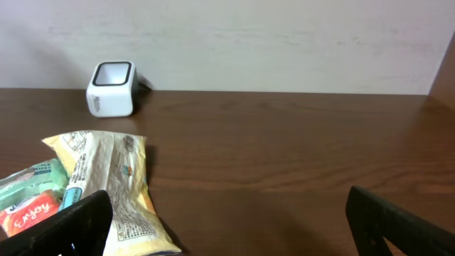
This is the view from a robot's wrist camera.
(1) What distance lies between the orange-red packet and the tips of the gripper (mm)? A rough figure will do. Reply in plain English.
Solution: Something like 247 millimetres.
